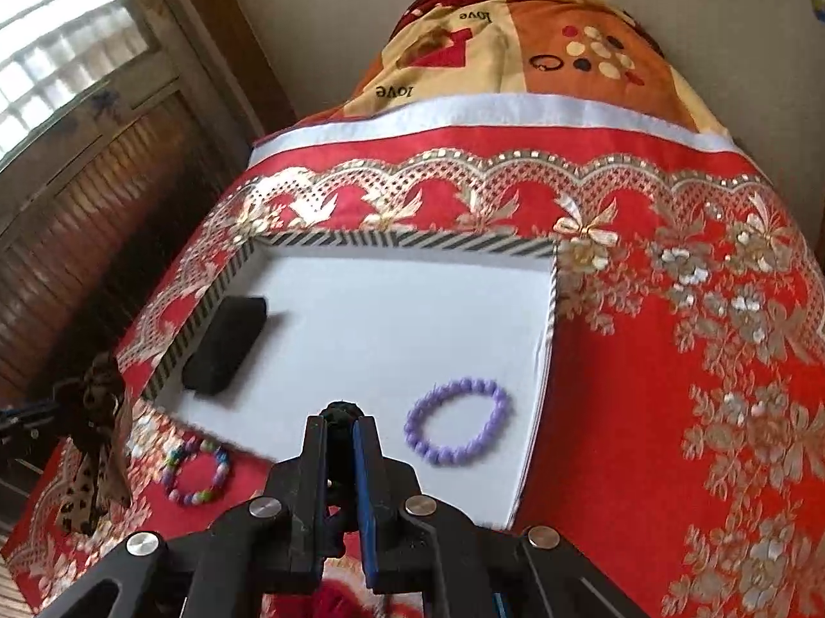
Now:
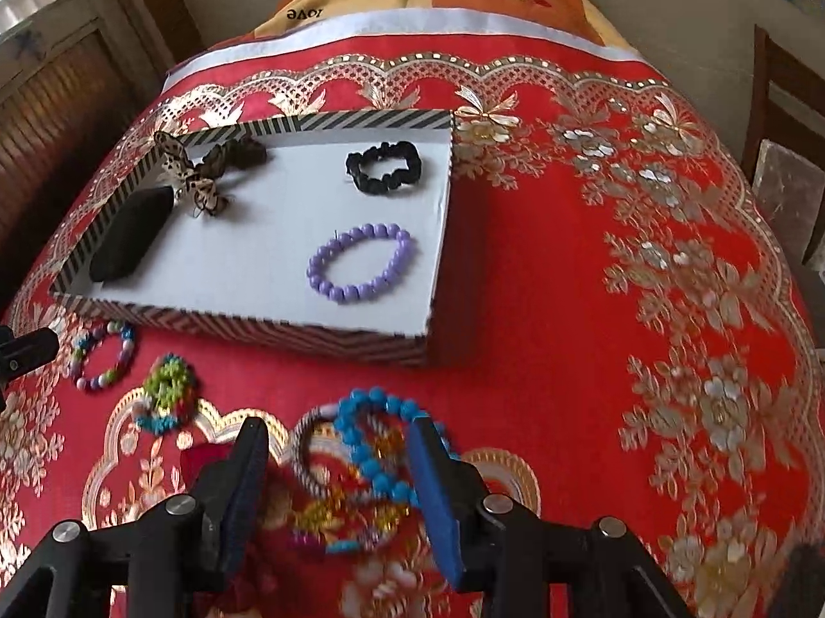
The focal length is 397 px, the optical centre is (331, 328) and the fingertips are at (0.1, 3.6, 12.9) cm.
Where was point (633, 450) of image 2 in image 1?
[670, 616]
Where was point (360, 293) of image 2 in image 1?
[454, 458]
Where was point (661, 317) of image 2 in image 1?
[727, 481]
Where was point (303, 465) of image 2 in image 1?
[386, 614]
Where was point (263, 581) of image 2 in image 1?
out of view
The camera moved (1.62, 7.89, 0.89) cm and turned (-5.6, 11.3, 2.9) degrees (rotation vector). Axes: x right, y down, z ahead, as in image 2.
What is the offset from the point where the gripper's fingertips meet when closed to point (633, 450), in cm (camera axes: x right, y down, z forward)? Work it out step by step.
Same point in image 1: (670, 616)
Lens distortion: too large to triangulate
Depth by eye ~ 16.1 cm
Right of the camera ~ 16.4 cm
Down from the camera ~ 6.6 cm
From the fingertips = (right, down, depth) - fingertips = (16.4, 6.6, 16.1) - (0.1, 3.6, 12.9) = (16.3, 3.0, 3.2) cm
Would closing now pinch that exact spot? no
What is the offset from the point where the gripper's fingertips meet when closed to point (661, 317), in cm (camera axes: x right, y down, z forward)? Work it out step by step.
Same point in image 1: (727, 481)
Lens distortion: too large to triangulate
Depth by eye ~ 19.2 cm
Right of the camera ~ 21.6 cm
Down from the camera ~ -0.7 cm
From the fingertips = (right, down, depth) - fingertips = (21.6, -0.7, 19.2) - (0.1, 3.6, 12.9) = (21.5, -4.3, 6.3) cm
Would closing now pinch that exact spot? no
